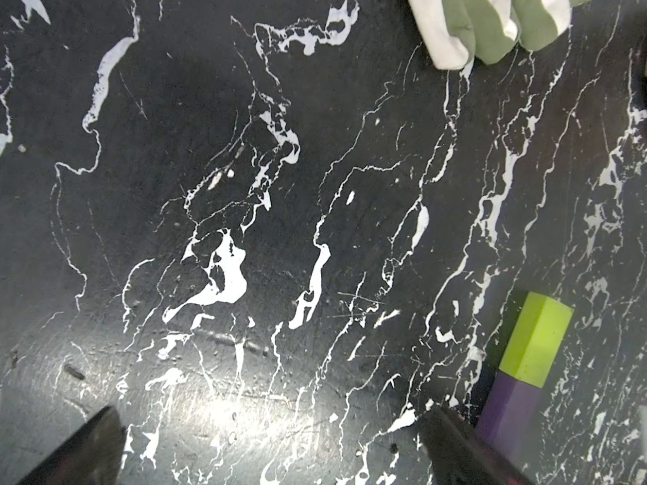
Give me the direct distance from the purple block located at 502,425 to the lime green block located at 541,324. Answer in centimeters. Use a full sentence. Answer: The straight-line distance between the purple block located at 502,425 and the lime green block located at 541,324 is 7.4cm.
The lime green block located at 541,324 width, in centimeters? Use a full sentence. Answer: To grasp the lime green block located at 541,324, the gripper must open about 3.4cm.
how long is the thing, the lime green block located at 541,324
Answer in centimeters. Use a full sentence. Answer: The estimated length of the lime green block located at 541,324 is 6.0cm.
